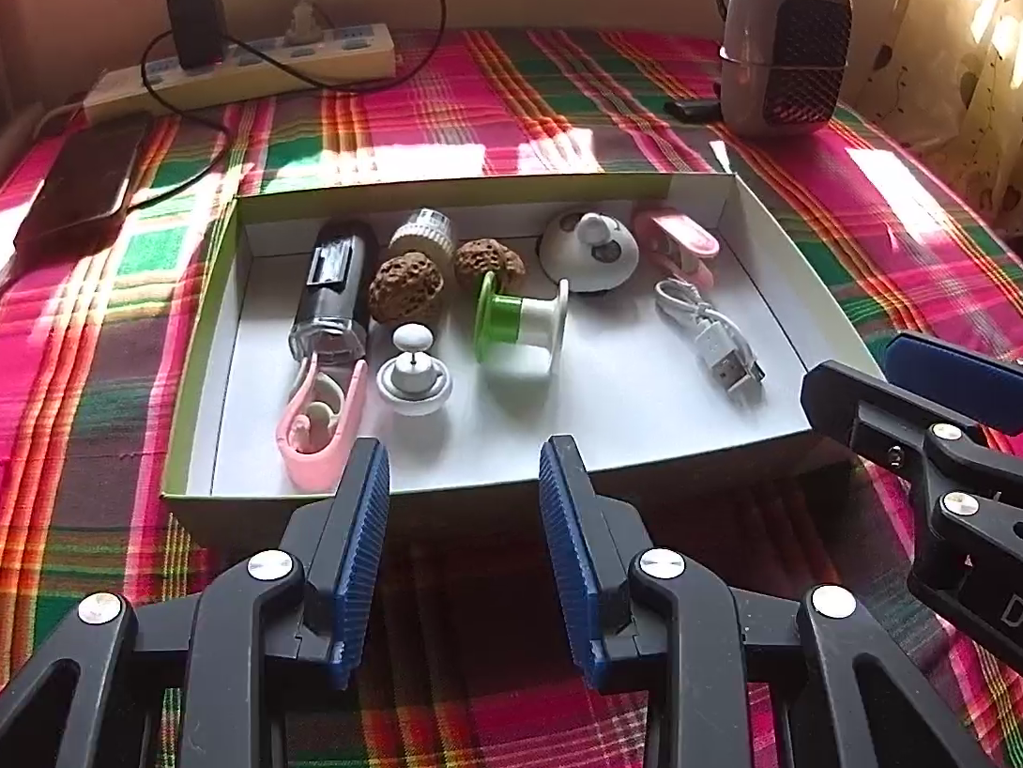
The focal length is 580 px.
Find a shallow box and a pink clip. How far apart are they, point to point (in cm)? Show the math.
Shallow box: pixel (657, 429), depth ≈ 19.9 cm
Pink clip: pixel (673, 238), depth ≈ 24.1 cm
Offset in the image plane ≈ 7.8 cm
Depth offset = 24.1 - 19.9 = 4.2 cm
Total distance = sqrt(offset in the image plane^2 + depth offset^2) = sqrt(7.8^2 + 4.2^2) = 8.9 cm
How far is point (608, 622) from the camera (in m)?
0.071
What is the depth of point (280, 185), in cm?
30.6
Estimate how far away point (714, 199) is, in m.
0.271
